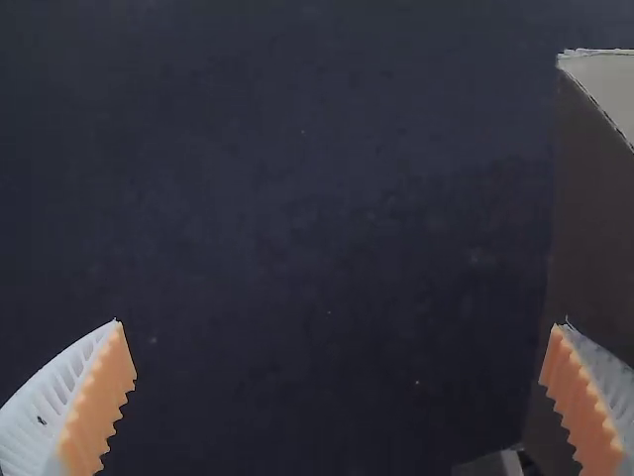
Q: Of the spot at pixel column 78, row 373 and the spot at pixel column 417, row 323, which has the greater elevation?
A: the spot at pixel column 78, row 373
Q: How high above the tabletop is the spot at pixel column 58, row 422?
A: 6.6 inches
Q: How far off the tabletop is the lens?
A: 10.5 inches
